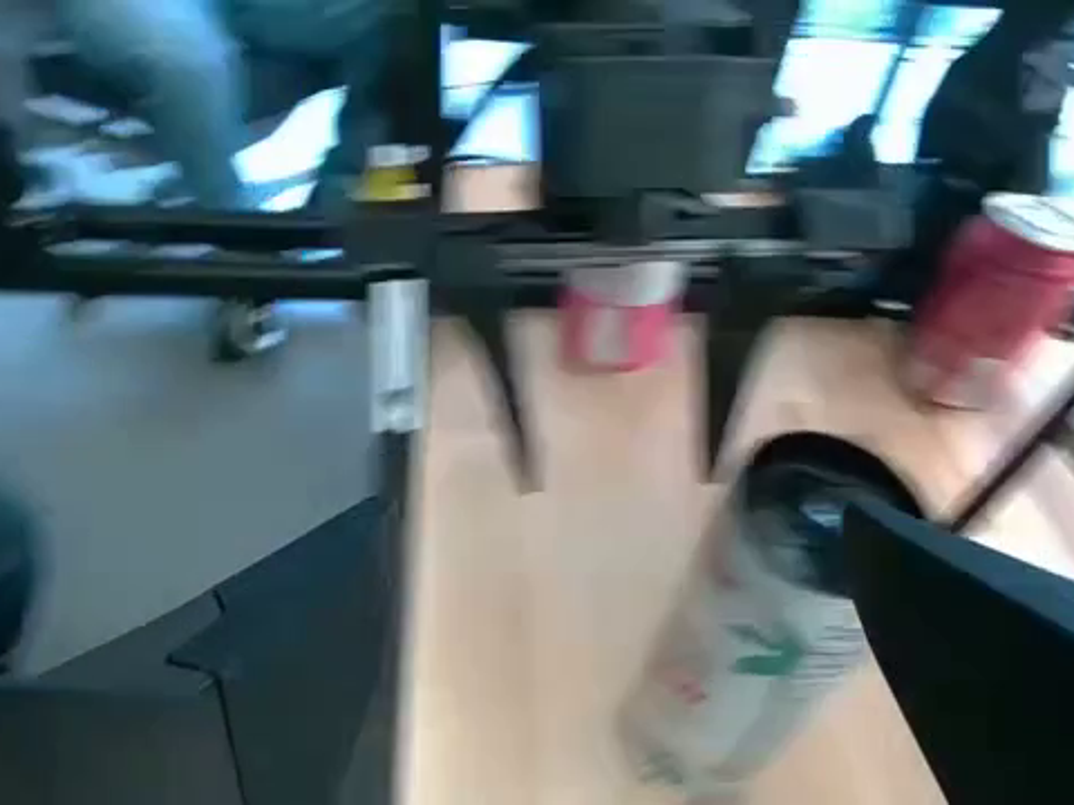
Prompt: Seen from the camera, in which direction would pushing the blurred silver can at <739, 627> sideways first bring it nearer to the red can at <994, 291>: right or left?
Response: right

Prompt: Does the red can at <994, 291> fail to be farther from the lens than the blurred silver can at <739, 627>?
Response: no

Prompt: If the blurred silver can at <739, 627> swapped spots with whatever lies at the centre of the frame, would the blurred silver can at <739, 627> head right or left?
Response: left

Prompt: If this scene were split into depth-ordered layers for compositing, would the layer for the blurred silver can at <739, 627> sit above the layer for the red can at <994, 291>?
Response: yes

